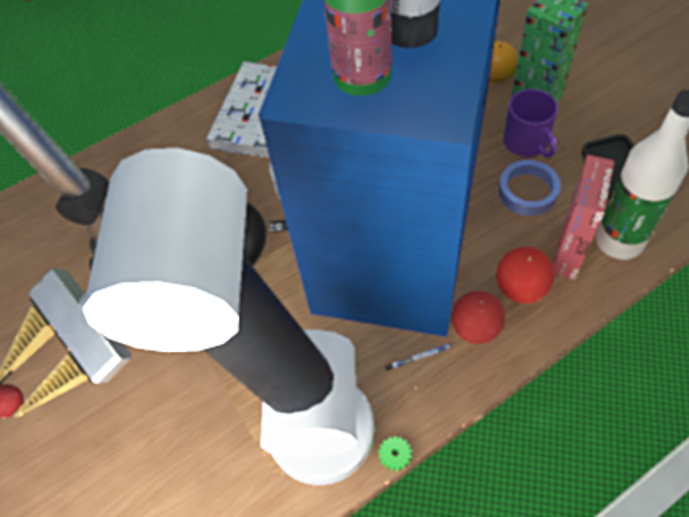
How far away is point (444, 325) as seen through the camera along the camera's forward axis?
95.1 cm

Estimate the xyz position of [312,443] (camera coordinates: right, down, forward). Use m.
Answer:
(-0.036, 0.212, 0.764)

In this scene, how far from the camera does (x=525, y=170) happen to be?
1120 millimetres

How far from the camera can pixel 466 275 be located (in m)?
1.033

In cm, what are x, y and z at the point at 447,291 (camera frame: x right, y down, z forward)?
(13.4, 4.3, 86.6)

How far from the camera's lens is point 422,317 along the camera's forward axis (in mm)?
946

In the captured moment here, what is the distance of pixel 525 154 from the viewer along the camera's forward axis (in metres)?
1.143

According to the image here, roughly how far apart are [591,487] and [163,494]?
1.149 meters

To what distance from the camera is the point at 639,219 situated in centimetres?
93.9

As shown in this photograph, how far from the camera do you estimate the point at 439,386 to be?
94.2 centimetres

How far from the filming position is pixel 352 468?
86.5cm

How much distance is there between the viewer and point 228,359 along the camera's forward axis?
0.604 meters

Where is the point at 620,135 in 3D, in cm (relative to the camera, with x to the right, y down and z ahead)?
(47.4, -21.1, 114.1)

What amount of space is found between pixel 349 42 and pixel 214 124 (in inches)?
25.20
